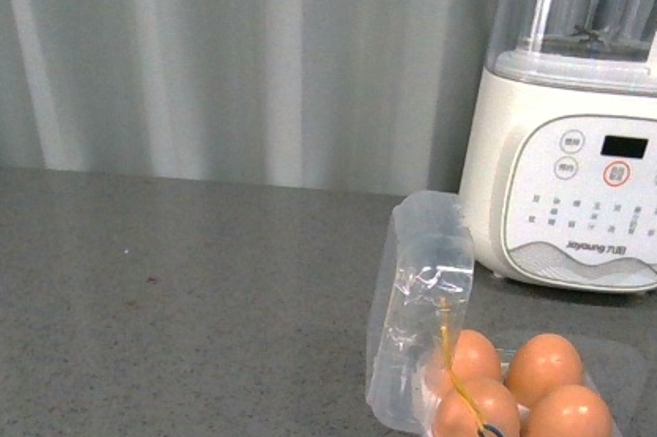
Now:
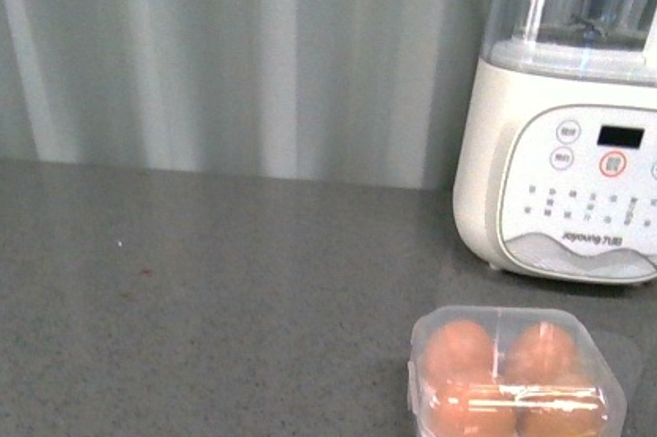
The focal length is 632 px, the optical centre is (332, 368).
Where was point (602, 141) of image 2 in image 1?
[606, 151]
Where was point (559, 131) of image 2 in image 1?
[563, 141]
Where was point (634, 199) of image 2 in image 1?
[638, 208]
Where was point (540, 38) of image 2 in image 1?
[545, 49]
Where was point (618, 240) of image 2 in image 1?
[622, 249]
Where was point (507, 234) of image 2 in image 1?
[512, 243]
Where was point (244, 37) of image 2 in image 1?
[250, 47]
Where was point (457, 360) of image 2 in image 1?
[461, 369]
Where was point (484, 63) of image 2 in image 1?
[488, 74]
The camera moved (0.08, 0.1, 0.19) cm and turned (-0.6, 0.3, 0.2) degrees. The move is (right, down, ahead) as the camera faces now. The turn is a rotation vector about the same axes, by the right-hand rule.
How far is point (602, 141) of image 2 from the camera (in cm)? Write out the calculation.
Same point in image 1: (606, 151)
Lens distortion: small
With the camera's turn undone = (606, 151) rotated by (0.6, -0.3, -0.2) degrees = (602, 143)
Parallax in y = 143 - 141 = 2 px, too small to triangulate
Depth: about 45.8 cm
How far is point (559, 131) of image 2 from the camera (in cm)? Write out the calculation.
Same point in image 1: (563, 141)
Lens distortion: small
With the camera's turn undone = (563, 141) rotated by (0.6, -0.3, -0.2) degrees = (559, 133)
Parallax in y = 133 - 131 = 2 px, too small to triangulate
Depth: about 46.0 cm
